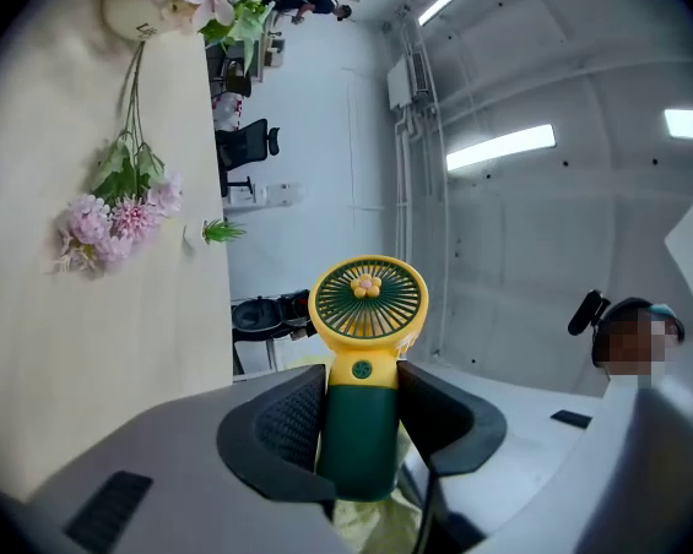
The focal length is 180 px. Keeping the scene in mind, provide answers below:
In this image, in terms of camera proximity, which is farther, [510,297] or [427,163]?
[427,163]

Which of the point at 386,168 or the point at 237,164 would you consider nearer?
the point at 237,164

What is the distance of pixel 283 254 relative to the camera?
2.68m

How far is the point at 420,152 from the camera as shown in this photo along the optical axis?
279.8cm

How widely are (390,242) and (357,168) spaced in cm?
143.9

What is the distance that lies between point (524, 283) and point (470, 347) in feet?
5.14

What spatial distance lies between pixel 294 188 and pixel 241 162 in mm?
781

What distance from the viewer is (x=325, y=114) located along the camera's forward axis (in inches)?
95.87

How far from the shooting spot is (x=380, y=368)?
8.7 centimetres

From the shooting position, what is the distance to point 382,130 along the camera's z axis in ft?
9.35

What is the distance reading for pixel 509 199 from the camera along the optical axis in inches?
76.70

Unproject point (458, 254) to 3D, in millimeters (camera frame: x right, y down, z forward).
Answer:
(2015, -411, 3014)

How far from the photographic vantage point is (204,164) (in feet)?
1.46

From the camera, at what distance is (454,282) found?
318.1cm

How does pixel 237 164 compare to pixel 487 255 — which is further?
pixel 487 255

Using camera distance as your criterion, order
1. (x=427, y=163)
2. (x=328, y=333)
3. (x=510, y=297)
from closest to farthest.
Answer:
1. (x=328, y=333)
2. (x=510, y=297)
3. (x=427, y=163)

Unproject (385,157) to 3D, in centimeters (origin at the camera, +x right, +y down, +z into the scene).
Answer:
(69.3, -219.1, 299.0)

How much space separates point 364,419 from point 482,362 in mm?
3813

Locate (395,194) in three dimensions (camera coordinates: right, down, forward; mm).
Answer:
(902, -1550, 3209)

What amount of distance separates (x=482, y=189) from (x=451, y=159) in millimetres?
946

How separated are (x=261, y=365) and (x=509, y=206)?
4.46 meters

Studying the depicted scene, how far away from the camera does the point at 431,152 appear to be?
2611mm

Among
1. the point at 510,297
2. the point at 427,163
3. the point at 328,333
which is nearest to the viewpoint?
the point at 328,333
